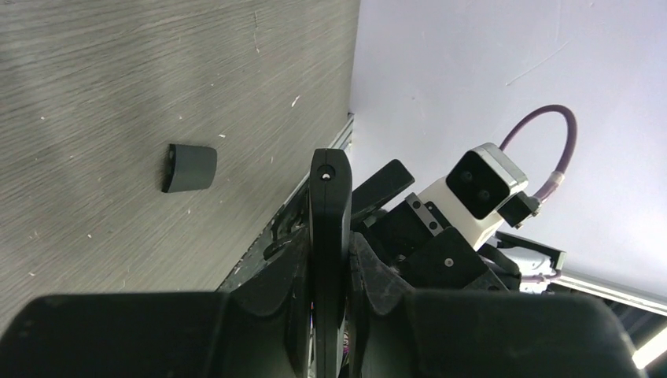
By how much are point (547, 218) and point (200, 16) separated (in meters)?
0.829

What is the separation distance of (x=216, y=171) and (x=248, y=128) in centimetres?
6.5

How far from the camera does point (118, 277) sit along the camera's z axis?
0.244 metres

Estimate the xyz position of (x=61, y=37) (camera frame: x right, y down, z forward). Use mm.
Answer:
(-136, -76, 168)

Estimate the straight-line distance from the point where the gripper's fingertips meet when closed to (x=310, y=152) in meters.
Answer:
0.443

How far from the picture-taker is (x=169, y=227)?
283 mm

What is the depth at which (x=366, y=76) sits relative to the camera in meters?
0.736

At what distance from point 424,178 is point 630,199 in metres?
0.423

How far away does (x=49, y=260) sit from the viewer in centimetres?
19.1

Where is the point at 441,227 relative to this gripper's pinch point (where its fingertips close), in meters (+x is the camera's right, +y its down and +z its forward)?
(0.084, 0.010, 0.104)

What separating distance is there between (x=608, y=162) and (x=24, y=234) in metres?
0.880

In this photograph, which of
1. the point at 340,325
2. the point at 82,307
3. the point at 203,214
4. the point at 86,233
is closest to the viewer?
the point at 82,307

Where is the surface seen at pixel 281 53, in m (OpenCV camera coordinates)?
(-0.059, -0.157, 0.390)

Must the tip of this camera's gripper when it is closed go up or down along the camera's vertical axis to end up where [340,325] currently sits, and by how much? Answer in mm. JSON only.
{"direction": "down", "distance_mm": 27}

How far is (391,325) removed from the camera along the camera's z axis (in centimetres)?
3.8

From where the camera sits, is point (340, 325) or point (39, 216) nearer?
point (340, 325)

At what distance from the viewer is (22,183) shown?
168 millimetres

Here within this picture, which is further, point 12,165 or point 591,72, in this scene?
point 591,72

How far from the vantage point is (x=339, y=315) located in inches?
4.38

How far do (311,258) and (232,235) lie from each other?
0.311 metres

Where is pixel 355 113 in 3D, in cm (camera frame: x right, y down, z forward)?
(5.2, -17.7, 79.2)

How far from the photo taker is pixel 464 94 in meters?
0.695

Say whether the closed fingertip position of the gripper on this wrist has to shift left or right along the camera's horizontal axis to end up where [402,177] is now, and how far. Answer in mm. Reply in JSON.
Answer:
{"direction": "right", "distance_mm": 54}

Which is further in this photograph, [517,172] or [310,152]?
[310,152]

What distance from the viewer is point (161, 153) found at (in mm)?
254

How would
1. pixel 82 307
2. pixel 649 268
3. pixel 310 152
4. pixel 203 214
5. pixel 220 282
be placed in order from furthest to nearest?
pixel 649 268, pixel 310 152, pixel 220 282, pixel 203 214, pixel 82 307

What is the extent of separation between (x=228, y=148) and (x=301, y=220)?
0.261 metres
